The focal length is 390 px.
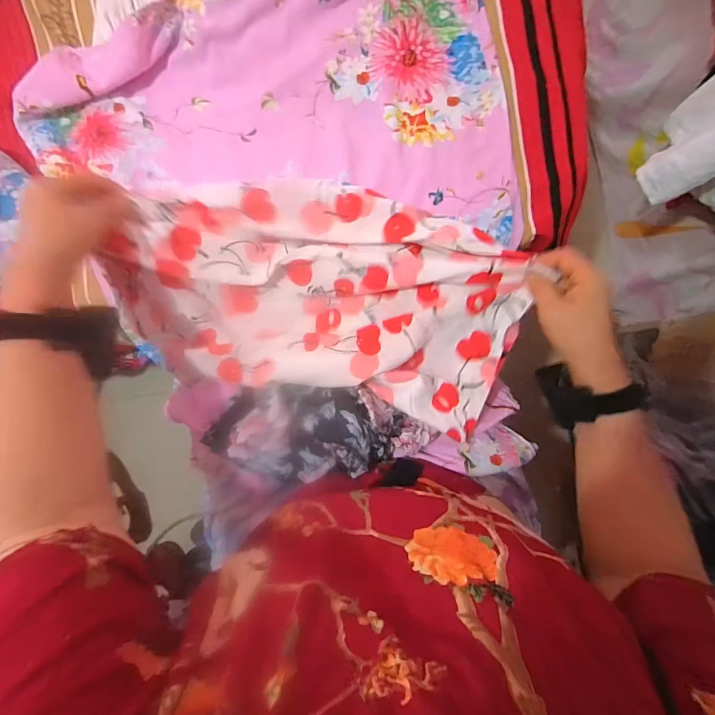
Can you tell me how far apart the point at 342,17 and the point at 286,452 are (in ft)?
1.674

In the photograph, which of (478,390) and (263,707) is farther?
(478,390)

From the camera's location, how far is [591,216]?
92.1 cm

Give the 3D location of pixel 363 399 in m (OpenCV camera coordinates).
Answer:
(0.006, 0.045, 0.424)

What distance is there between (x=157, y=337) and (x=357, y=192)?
0.289m

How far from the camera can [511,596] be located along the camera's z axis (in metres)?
0.261

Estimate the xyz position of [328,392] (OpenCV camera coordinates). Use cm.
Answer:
(-3.3, 3.9, 43.3)

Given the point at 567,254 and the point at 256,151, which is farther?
the point at 256,151

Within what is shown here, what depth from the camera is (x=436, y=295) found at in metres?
0.437

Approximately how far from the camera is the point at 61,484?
0.980 feet

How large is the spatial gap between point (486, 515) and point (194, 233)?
1.316ft

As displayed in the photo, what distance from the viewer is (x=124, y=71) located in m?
0.476

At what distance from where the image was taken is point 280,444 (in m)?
0.415

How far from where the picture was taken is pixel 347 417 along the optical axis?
42.3 centimetres

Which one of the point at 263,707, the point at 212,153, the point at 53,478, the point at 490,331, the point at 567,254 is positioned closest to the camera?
the point at 263,707

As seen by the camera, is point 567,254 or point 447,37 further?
point 447,37

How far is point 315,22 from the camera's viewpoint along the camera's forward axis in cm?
46.8

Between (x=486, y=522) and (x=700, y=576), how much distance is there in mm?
181

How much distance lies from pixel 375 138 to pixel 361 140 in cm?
1.7

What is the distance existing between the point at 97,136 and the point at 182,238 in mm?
216

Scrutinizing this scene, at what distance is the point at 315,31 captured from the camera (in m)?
0.470

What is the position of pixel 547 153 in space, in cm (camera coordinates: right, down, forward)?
(22.9, -24.6, 46.9)

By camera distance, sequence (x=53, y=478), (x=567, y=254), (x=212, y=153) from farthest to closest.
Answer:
(x=212, y=153)
(x=567, y=254)
(x=53, y=478)
